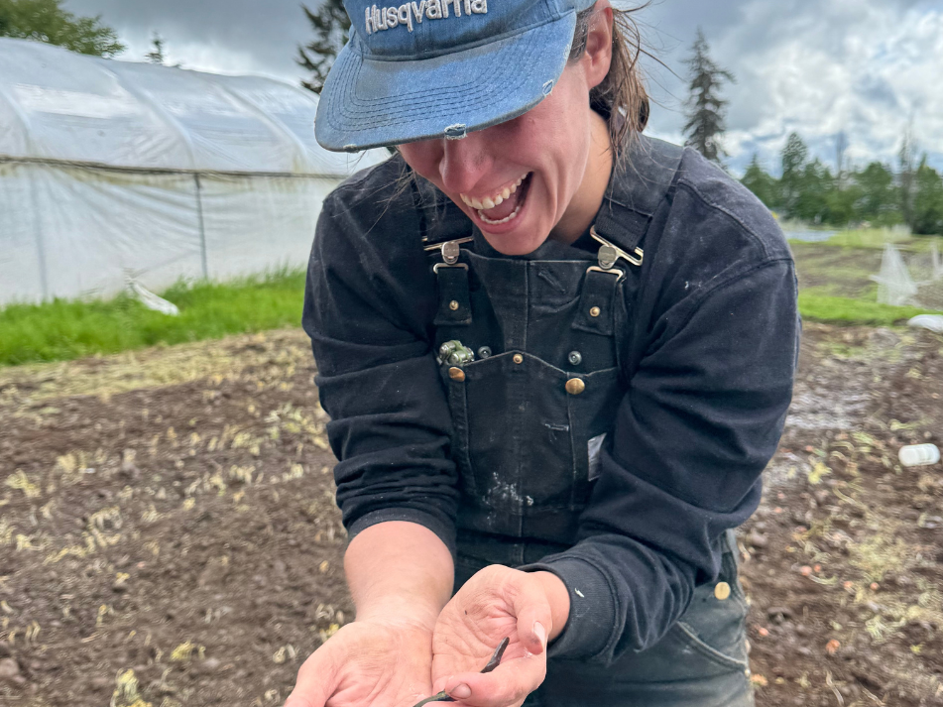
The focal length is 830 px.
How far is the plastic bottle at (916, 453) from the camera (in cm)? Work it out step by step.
Opposite edges: (897, 456), (940, 452)
Real size ≈ 23.5 cm
Apparent size = √((940 − 897)² + (456 − 452)²) = 43 px
Depth = focal length × real size / apparent size = 830 × 23.5 / 43 = 453.6 cm
